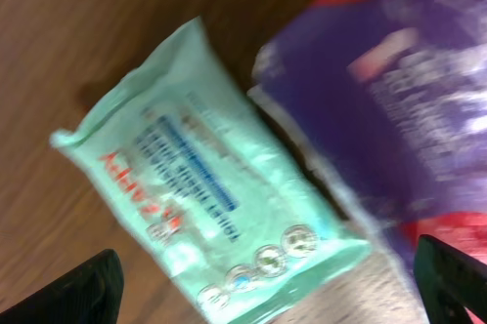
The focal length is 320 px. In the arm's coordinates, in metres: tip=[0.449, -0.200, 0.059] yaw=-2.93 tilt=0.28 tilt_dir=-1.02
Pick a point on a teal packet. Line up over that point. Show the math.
Teal packet: at (208, 194)
Where the gripper would land: (268, 220)
Error right in the image: about -0.025 m
Error up in the image: about 0.012 m
Image right, in the arm's axes = (cos(yaw), sin(yaw)) = (cos(-2.93), sin(-2.93)) = (-0.978, -0.210)
Image up, in the arm's axes = (-sin(yaw), cos(yaw)) = (0.210, -0.978)
Move = error right * image right + error up * image up = -0.025 * (-0.978, -0.210) + 0.012 * (0.210, -0.978) = (0.027, -0.006) m
New position = tip + move = (0.449, -0.200) + (0.027, -0.006) = (0.476, -0.206) m
Length of the move = sqrt(0.027^2 + (-0.006)^2) = 0.028 m
Lined up to begin with (within 0.02 m)? 0.028 >= 0.02, so no
